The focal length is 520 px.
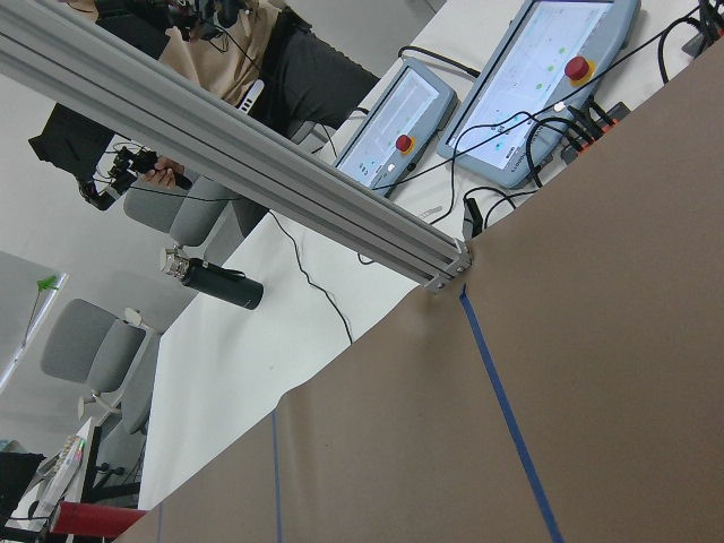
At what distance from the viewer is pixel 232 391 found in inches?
47.22

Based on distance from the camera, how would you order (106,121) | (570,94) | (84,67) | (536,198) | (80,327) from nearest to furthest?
1. (84,67)
2. (106,121)
3. (536,198)
4. (570,94)
5. (80,327)

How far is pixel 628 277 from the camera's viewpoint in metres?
0.467

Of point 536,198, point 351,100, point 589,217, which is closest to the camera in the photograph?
point 589,217

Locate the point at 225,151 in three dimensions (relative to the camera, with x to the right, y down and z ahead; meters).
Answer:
(-0.119, -0.103, 0.452)

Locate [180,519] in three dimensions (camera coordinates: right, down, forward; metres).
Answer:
(-0.332, 0.454, 0.948)

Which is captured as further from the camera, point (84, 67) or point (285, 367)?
point (285, 367)

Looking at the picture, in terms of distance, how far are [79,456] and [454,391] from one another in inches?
73.22

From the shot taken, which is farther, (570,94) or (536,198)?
(570,94)

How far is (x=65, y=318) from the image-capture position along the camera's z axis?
8.782 feet

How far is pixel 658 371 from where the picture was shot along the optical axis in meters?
0.419

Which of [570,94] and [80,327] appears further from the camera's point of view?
[80,327]

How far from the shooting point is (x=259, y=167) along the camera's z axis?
47.0 cm

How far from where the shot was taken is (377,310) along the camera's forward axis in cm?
90.3

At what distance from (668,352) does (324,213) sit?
1.068 ft

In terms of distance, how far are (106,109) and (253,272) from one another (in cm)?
96.2

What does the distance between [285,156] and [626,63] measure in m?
0.493

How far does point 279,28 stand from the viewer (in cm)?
147.8

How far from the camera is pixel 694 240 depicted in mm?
435

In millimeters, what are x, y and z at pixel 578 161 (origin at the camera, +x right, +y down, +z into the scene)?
(228, -115, 554)

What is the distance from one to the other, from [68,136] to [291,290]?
1.853 ft

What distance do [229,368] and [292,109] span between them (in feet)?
2.448

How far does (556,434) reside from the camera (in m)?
0.465
